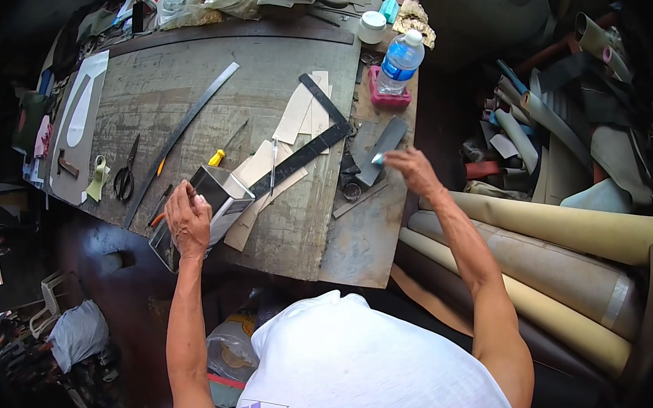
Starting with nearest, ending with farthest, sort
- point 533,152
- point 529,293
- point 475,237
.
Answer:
point 475,237 < point 529,293 < point 533,152

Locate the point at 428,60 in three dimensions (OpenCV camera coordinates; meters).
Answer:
(0.907, -1.260, 1.655)

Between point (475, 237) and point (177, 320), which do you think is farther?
point (475, 237)

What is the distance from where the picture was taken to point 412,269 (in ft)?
3.567

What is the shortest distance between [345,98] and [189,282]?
21.66 inches

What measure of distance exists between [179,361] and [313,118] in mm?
596

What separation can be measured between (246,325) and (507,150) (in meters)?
1.377

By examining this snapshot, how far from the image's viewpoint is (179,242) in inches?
14.84

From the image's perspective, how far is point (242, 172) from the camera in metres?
0.566

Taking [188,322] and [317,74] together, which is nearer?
[188,322]

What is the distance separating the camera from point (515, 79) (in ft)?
2.441

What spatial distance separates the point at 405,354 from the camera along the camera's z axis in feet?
0.801

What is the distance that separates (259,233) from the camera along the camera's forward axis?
1.872 feet

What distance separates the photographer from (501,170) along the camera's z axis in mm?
853

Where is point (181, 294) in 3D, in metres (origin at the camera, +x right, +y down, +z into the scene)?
(-0.252, 0.158, 0.331)

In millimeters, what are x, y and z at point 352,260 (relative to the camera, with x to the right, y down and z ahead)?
(68, 147, 603)

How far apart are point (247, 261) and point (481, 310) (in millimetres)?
529

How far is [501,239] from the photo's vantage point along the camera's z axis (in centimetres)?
63.3

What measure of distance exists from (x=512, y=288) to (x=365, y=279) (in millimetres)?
450

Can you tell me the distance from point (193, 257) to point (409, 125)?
23.69 inches

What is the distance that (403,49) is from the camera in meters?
0.385

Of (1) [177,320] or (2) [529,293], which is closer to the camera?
(1) [177,320]

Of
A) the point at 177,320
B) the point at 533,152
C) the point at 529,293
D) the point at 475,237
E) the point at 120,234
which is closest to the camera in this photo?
the point at 177,320
